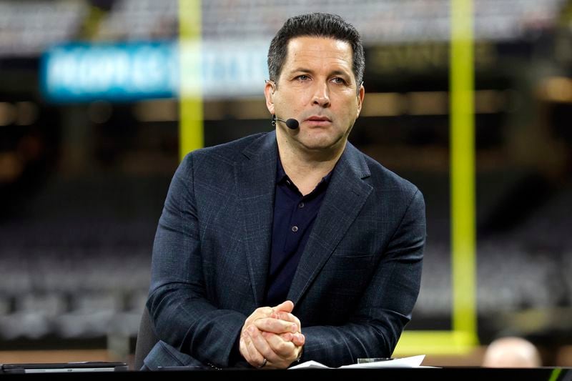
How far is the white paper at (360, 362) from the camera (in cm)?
883.7
